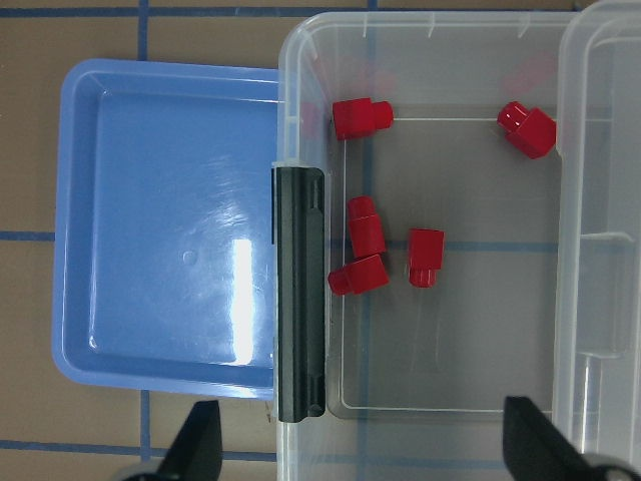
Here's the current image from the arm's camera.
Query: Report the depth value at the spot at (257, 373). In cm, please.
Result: About 49.6 centimeters from the camera.
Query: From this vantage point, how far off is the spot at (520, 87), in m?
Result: Close to 0.422 meters.
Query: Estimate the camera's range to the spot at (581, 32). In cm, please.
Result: Approximately 29.6 centimeters.
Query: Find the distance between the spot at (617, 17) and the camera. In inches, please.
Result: Approximately 11.5 inches.
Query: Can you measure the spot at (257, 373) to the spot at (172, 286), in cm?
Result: 13.1 centimeters
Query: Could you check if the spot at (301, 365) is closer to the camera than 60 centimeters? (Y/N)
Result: Y
